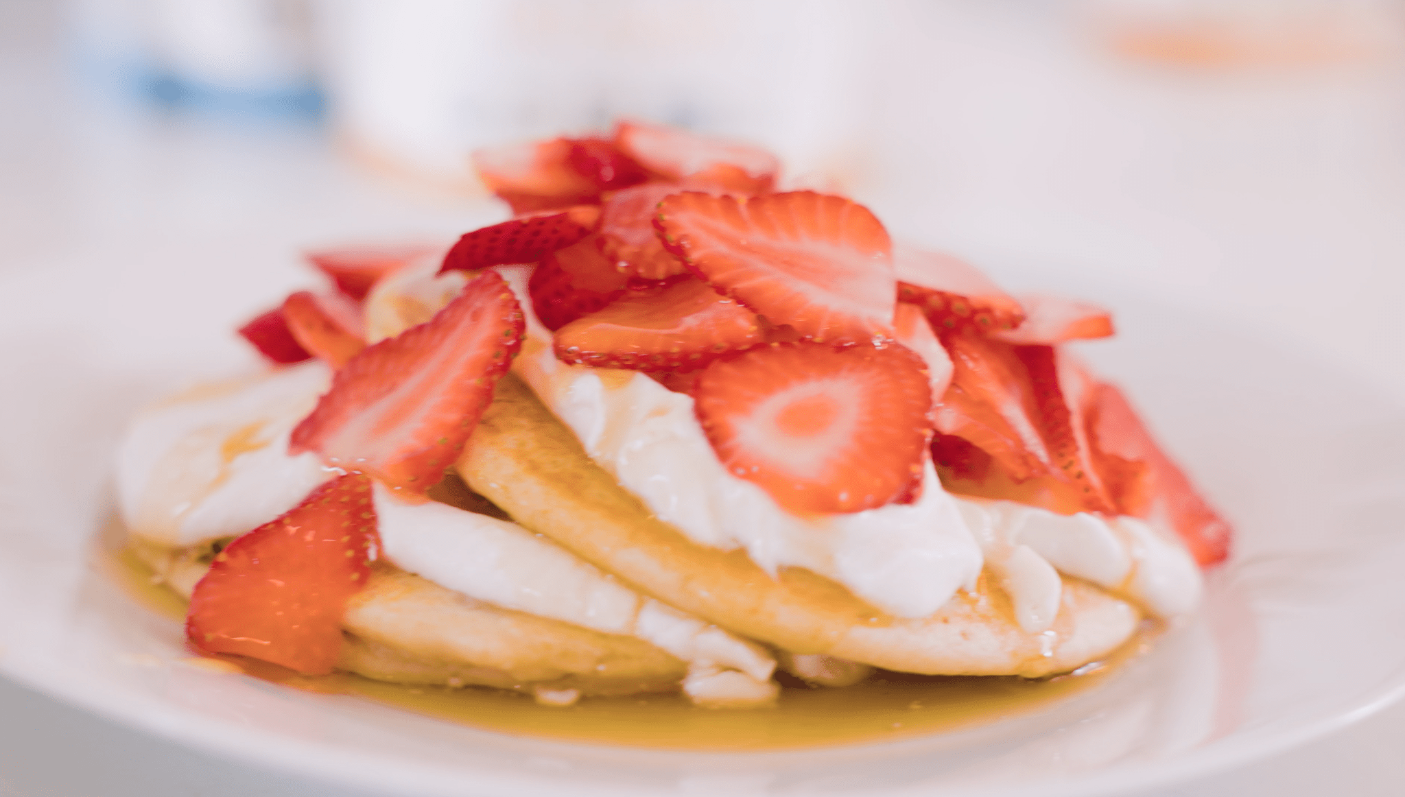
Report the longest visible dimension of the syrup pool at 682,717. 5.6 inches
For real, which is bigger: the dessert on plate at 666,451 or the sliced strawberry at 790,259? The dessert on plate
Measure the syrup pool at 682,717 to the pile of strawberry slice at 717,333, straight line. 2.1 inches
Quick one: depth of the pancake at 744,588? 10.6 inches
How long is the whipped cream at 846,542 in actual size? 4.0 inches
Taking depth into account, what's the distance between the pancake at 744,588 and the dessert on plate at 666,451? 0.9 inches
